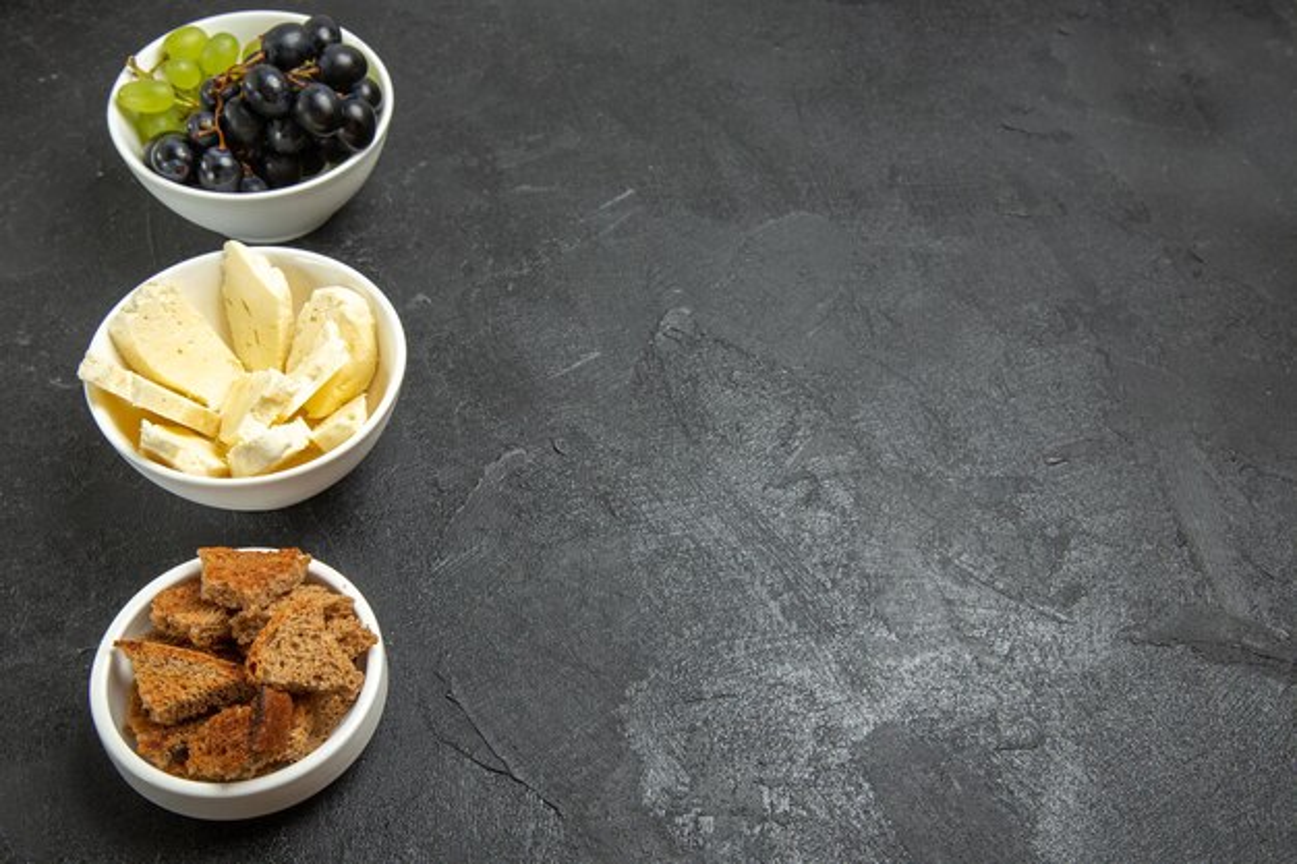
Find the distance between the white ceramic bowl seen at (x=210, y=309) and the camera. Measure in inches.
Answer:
32.5 inches from the camera.
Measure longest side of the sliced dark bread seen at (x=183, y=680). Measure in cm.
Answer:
I make the sliced dark bread seen at (x=183, y=680) about 5.2 centimetres.
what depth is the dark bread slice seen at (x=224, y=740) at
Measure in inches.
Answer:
27.7 inches.
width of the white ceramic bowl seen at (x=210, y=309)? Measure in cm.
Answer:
My estimate is 12.0 centimetres.
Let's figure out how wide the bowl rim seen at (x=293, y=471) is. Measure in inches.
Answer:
Roughly 4.8 inches.
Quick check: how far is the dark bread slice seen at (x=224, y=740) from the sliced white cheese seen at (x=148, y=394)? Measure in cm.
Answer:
Looks like 14.6 centimetres.
